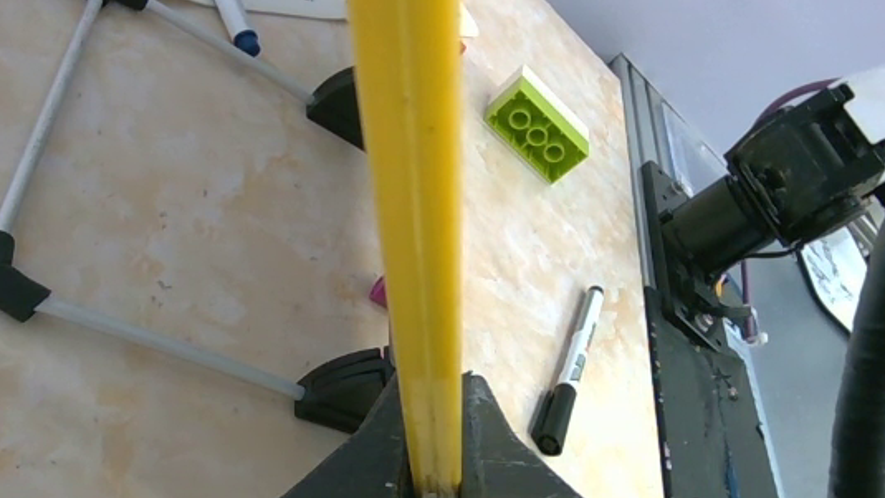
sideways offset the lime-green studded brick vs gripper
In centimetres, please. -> 5.9 centimetres to the right
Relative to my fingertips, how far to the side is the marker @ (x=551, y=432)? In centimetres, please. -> 4.9 centimetres to the right
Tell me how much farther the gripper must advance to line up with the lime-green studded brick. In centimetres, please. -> 30.6 centimetres
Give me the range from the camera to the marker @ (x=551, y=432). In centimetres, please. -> 31.5 centimetres
